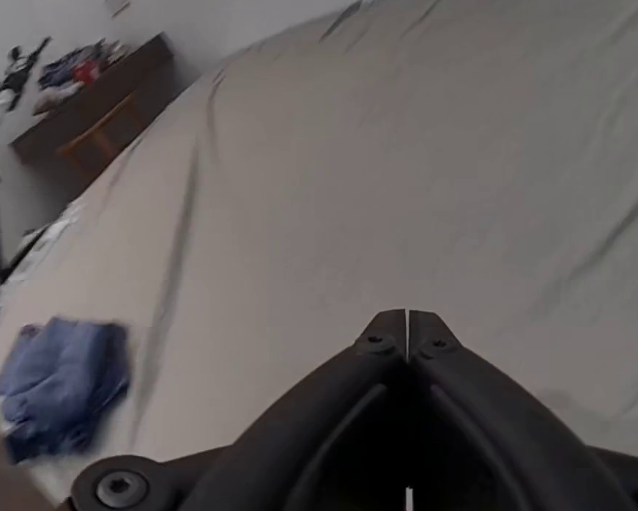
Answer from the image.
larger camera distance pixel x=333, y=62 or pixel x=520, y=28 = pixel x=333, y=62
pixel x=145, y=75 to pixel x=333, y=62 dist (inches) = 45
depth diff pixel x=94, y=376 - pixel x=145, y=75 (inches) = -46
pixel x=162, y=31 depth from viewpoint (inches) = 66
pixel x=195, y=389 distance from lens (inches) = 17
